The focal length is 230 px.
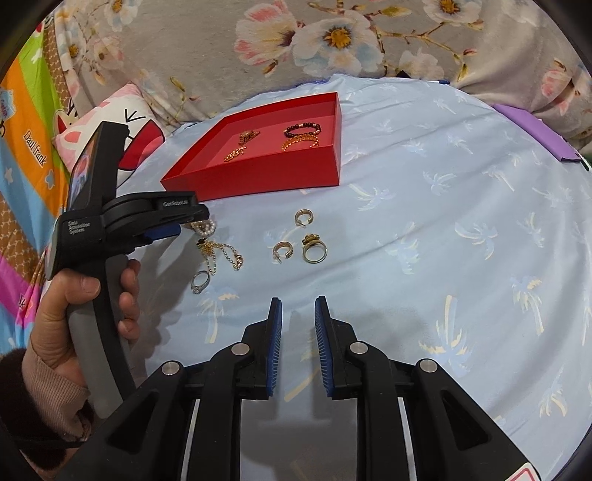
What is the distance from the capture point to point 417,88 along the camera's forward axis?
1.170ft

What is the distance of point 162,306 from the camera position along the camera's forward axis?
0.633 ft

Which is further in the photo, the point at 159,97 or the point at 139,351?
the point at 159,97

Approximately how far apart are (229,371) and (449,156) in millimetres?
326

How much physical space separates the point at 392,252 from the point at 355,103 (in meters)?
0.372

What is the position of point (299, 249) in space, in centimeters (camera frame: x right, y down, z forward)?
(0.1, 0.1, 19.8)

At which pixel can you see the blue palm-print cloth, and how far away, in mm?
[462,222], 170 mm

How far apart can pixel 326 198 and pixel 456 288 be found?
0.153m

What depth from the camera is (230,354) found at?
74 mm

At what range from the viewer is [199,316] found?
177mm

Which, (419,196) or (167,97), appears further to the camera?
(167,97)

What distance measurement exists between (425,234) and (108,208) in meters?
0.237

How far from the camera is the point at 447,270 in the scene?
14.8 centimetres

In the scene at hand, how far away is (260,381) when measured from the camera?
0.065 metres

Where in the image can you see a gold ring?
(314,250)

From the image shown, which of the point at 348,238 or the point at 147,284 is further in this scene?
the point at 147,284

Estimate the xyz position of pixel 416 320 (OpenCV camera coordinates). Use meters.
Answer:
(0.079, 0.048, 0.133)

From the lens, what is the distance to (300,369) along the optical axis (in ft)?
0.437

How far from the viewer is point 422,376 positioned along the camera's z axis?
61 millimetres
